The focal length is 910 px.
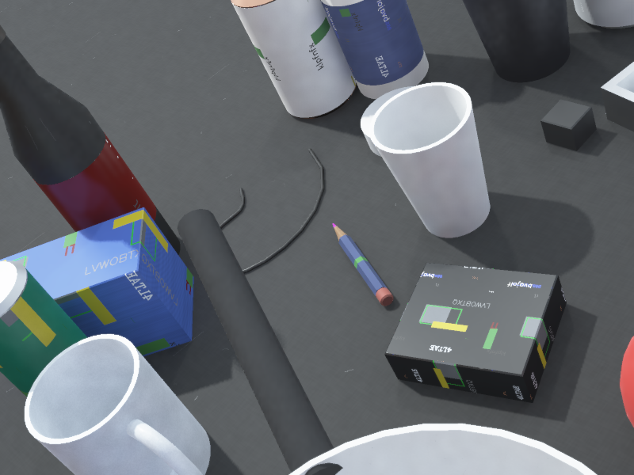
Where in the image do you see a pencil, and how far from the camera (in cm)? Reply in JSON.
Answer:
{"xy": [364, 267], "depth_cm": 61.5}

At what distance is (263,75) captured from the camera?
852 mm

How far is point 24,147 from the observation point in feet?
2.016

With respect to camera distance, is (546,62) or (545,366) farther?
(546,62)

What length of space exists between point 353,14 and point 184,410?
331 millimetres

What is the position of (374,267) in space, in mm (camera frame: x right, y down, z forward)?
(40, 20, 625)

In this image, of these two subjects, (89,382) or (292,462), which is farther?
(89,382)

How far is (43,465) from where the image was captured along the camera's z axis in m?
0.614

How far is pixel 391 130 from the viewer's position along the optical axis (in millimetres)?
602

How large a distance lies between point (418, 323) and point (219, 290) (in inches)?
5.38

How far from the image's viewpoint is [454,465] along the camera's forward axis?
0.397 m

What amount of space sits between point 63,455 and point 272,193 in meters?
0.290

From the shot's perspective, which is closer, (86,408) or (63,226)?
(86,408)

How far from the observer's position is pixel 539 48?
67.4 centimetres

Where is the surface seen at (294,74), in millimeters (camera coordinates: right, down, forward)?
(-18, -132, 737)

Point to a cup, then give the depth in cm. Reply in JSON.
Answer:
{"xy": [439, 166], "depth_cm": 56.2}

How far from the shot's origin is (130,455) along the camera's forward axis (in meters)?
0.509

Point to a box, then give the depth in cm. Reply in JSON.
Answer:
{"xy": [478, 330], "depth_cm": 51.9}

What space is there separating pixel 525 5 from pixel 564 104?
0.076m

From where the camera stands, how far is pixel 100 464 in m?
0.506
